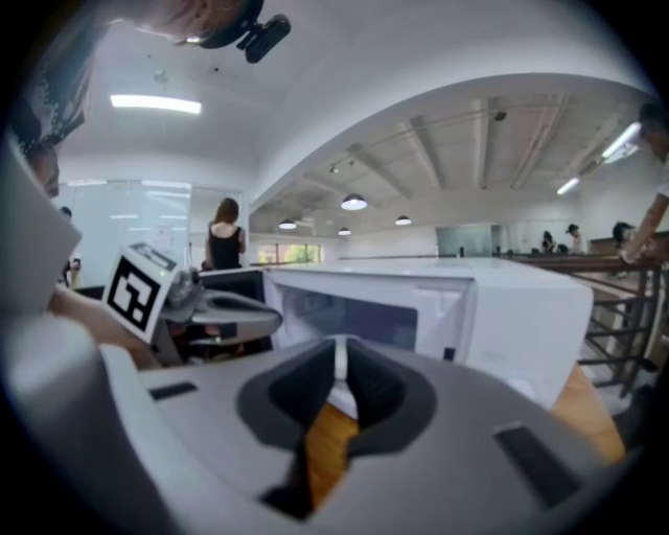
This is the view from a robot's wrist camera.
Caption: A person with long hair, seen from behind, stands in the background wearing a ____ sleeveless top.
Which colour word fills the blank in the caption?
Black
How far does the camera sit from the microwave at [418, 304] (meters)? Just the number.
0.13
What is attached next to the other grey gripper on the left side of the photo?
A black-and-white square marker
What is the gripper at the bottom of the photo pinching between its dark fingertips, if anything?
Nothing clearly visible
